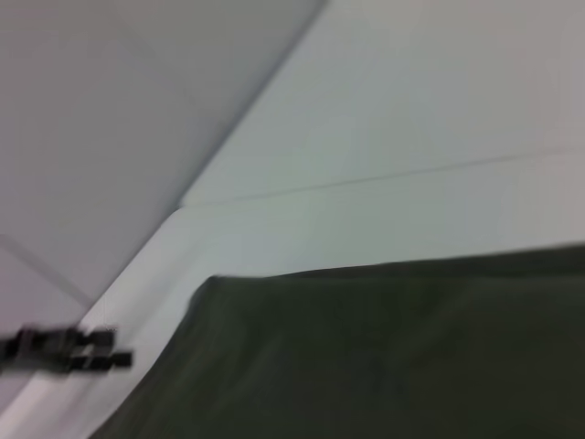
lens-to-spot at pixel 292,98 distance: 87 centimetres
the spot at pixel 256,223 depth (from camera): 65 centimetres
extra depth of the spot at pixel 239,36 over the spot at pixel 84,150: 20 centimetres
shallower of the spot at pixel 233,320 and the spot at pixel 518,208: The spot at pixel 518,208
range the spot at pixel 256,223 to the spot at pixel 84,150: 36 centimetres
